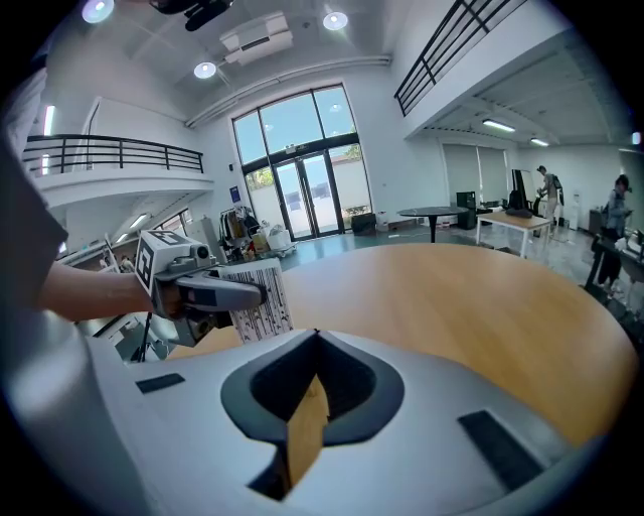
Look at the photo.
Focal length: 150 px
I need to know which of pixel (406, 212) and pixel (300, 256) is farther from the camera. pixel (300, 256)
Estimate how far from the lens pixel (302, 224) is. approximately 4.43 meters
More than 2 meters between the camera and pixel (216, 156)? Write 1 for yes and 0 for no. 1
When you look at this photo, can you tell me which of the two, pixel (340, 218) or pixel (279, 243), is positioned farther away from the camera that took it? pixel (340, 218)
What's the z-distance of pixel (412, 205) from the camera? approximately 3.63 meters
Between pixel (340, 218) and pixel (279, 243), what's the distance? approximately 1.90 meters
